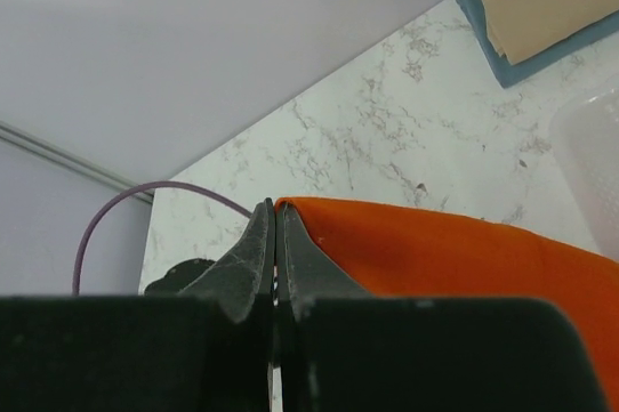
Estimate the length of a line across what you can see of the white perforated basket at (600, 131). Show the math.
Real size ≈ 15.8 cm
Edge pixels: (600, 87), (600, 248)
Size in the image = 248 - 87 = 161 px
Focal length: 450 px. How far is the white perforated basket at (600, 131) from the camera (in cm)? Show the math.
Distance from the camera = focal length · real size / size in the image = 450 · 15.8 / 161 = 44.2 cm
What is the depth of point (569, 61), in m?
0.54
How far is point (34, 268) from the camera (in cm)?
90.6
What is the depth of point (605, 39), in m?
0.52
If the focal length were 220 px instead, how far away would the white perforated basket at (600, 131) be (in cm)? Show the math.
Distance from the camera = focal length · real size / size in the image = 220 · 15.8 / 161 = 21.6 cm
